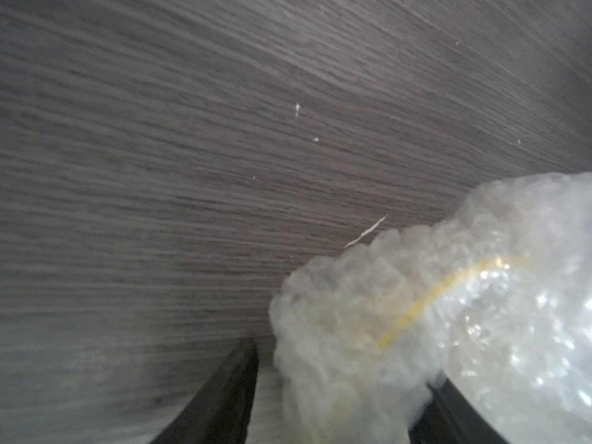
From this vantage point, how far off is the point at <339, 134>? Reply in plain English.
The point at <339, 134> is at a depth of 3.7 inches.
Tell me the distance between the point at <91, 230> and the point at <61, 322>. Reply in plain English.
Measured in 3D, the distance from the point at <91, 230> to the point at <61, 322> is 1.0 inches.
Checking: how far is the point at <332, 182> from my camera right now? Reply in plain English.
The point at <332, 182> lies at roughly 3.8 inches from the camera.
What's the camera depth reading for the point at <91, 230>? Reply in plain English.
The camera is separated from the point at <91, 230> by 3.0 inches.
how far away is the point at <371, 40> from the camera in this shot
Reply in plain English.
The distance between the lens and the point at <371, 40> is 3.6 inches.
